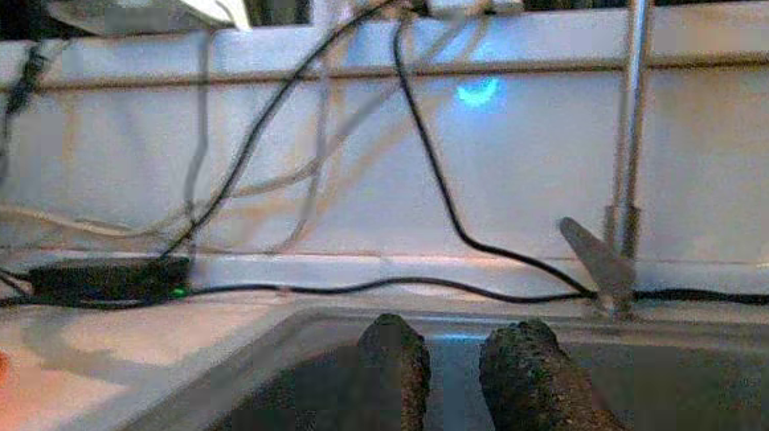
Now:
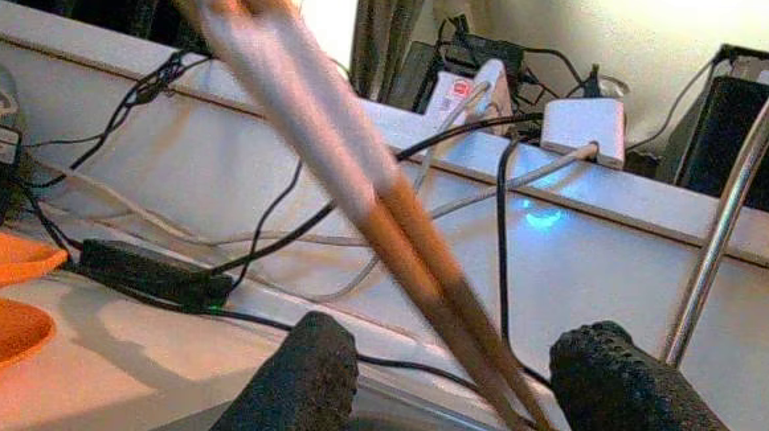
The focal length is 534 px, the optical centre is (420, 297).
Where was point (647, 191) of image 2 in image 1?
[556, 26]
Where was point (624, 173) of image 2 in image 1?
[527, 15]
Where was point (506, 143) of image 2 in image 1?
[397, 26]
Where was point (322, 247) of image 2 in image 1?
[258, 197]
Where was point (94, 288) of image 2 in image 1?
[53, 313]
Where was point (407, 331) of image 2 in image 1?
[368, 251]
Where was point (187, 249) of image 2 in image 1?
[132, 244]
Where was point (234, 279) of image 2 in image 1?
[187, 258]
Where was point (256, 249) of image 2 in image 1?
[195, 221]
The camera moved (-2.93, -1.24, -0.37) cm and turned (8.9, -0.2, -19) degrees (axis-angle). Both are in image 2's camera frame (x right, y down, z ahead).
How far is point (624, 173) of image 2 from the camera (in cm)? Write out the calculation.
Match in image 1: (527, 15)
Lens distortion: small
With the camera's turn undone = (527, 15) rotated by (-8.9, 0.2, 19) degrees = (590, 158)
Disparity in x = 590 - 624 = -34 px
Pixels from centre = 590 - 420 = 170 px
Depth = (focal length * move right - pixels from centre * move ahead) / disparity = (534 * (-2.93) - 170 * (-0.37)) / (-34) = (-1564.62 - (-62.9)) / (-34) = -1501.72 / (-34) = 44.2 cm
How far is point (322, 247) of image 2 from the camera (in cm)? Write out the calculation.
Match in image 1: (258, 197)
Lens distortion: small
With the camera's turn undone = (258, 197) rotated by (-8.9, 0.2, 19) degrees = (291, 234)
Disparity in x = 291 - 322 = -31 px
Pixels from centre = 291 - 420 = -129 px
Depth = (focal length * move right - pixels from centre * move ahead) / disparity = (534 * (-2.93) - (-129) * (-0.37)) / (-31) = (-1564.62 - 47.73) / (-31) = -1612.35 / (-31) = 52.0 cm
